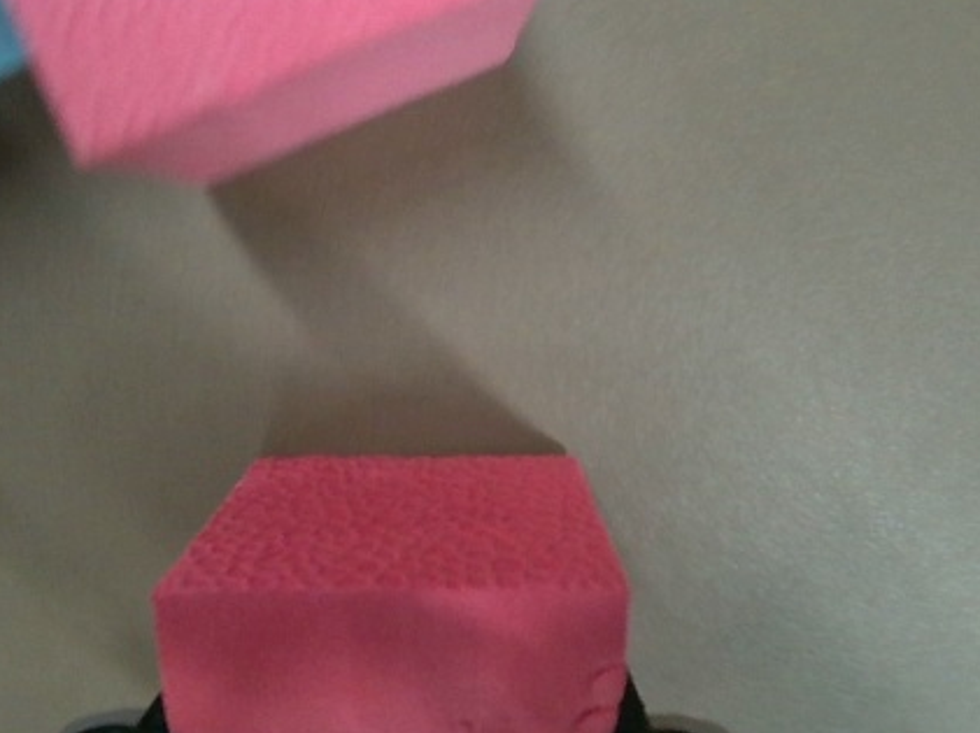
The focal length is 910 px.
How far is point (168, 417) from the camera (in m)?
0.169
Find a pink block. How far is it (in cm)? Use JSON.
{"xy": [394, 631], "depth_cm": 11.3}
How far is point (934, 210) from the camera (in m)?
0.167
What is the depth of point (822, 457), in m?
0.175
